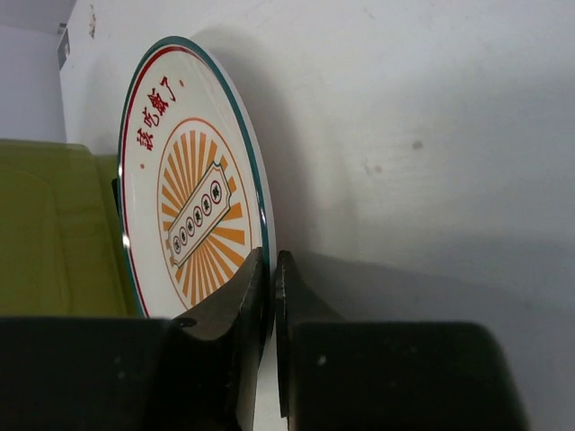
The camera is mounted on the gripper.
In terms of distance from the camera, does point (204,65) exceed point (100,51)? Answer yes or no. No.
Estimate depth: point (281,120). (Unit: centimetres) Point (281,120) sits about 14.6 cm away.
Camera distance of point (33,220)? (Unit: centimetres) Depth: 25.6 cm.
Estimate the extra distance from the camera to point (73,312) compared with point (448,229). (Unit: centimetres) Just about 15.8 cm.
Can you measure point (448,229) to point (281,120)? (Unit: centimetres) 8.1 cm or so.
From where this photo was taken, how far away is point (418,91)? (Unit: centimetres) About 9.9 cm.
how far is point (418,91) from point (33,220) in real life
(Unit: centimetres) I'd say 27.6 cm.
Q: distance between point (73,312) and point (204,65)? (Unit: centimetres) About 20.6 cm.
